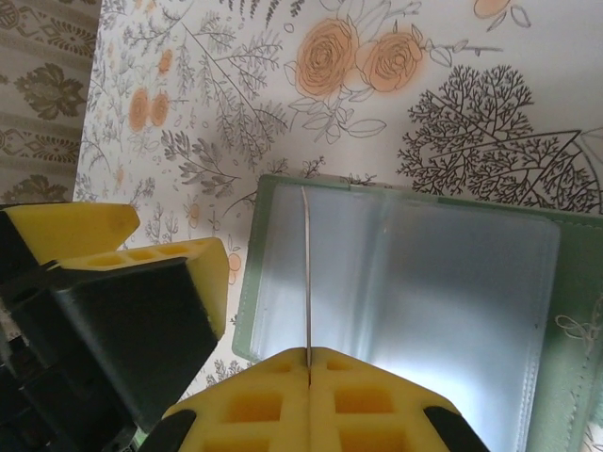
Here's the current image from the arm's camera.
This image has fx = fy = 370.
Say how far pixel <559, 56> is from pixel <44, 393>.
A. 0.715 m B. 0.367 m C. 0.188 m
C

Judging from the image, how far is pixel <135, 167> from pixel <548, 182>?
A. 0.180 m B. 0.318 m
B

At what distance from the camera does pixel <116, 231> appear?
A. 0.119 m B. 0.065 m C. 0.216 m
C

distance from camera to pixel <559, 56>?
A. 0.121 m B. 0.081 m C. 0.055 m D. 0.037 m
A

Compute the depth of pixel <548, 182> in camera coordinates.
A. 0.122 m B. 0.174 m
A

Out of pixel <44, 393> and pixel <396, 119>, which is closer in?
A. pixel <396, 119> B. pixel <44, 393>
B

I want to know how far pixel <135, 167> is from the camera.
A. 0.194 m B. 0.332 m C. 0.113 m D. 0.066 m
B

